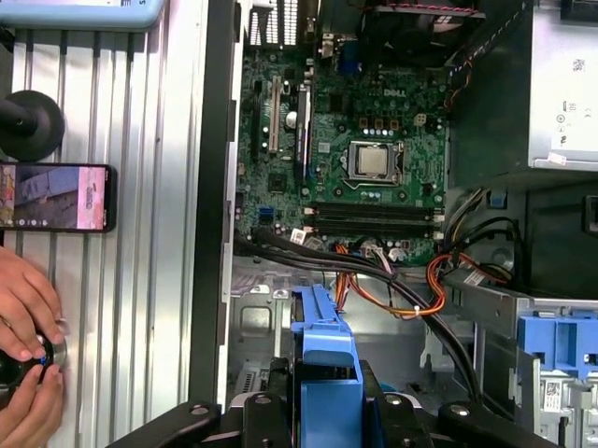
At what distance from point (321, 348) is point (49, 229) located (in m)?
0.423

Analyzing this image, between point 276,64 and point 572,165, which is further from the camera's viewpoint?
point 276,64

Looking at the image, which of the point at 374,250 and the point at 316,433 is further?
the point at 374,250

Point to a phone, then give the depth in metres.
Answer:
[56,196], 0.422 metres

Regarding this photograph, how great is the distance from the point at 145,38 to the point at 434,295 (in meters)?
0.455

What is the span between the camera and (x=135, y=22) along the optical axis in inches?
15.89

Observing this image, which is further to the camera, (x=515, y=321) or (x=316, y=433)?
(x=515, y=321)

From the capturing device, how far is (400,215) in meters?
0.428

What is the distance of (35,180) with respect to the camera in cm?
42.2

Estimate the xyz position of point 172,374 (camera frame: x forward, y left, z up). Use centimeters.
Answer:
(43.7, 15.1, -17.4)

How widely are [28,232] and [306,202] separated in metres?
0.330

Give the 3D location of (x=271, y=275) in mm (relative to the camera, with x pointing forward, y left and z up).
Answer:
(420, 32, -54)

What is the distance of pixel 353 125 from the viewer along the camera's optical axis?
16.96 inches

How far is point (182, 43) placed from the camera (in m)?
0.442

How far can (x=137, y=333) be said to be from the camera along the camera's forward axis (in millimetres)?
436

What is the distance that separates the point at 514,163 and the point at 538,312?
0.124m

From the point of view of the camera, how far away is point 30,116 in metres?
0.416

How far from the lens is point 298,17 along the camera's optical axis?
1.179ft
